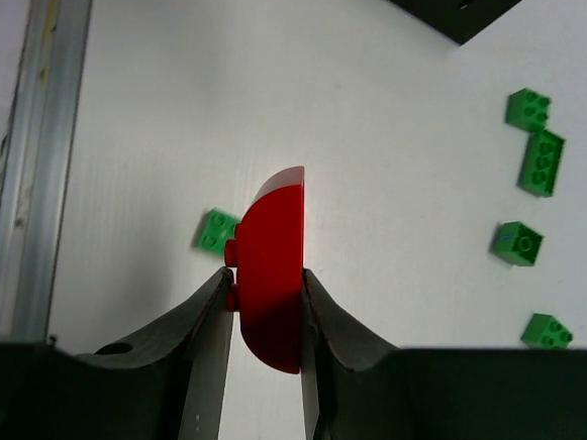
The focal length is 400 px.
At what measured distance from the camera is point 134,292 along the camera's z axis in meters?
0.285

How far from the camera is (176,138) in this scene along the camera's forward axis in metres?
0.307

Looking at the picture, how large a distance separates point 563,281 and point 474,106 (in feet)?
0.653

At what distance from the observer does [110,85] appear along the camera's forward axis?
0.976 feet

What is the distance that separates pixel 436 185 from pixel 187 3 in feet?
0.874

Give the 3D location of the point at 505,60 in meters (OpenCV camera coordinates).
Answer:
(0.217, -0.164, 0.413)

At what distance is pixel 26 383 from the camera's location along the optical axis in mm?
34

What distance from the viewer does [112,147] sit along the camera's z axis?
293 mm

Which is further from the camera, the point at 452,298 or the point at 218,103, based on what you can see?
the point at 452,298

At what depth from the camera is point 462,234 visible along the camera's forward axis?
0.374 metres

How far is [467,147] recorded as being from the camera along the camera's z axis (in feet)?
1.268

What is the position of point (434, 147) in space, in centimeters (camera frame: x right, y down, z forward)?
(13.2, -6.7, 37.6)

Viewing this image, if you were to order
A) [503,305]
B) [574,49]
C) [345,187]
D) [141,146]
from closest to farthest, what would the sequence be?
[141,146]
[345,187]
[503,305]
[574,49]

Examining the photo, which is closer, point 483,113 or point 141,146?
point 141,146

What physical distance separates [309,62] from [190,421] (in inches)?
12.78

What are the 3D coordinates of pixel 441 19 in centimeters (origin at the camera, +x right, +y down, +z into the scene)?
(13.7, -18.7, 37.6)

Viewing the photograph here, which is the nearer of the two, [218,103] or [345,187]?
[218,103]

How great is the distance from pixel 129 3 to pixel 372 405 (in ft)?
1.159

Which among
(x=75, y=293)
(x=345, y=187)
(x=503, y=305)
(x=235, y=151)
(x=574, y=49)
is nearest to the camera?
(x=75, y=293)

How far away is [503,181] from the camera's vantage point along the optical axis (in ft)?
1.296

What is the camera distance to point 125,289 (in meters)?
0.284

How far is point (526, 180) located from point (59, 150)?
0.414 meters

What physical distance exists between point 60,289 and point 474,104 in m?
0.398
